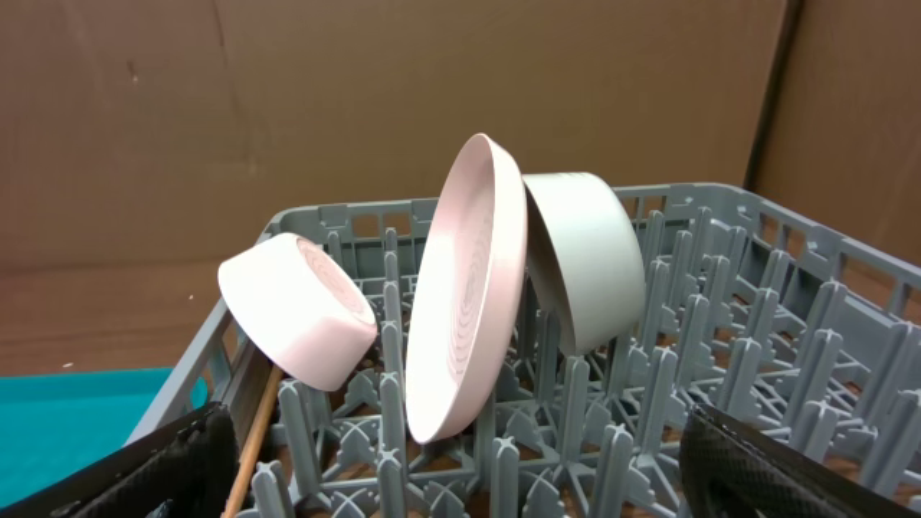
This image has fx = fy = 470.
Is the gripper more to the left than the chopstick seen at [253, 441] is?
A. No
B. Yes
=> A
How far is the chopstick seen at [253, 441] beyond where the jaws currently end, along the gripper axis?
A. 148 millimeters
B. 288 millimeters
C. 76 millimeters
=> A
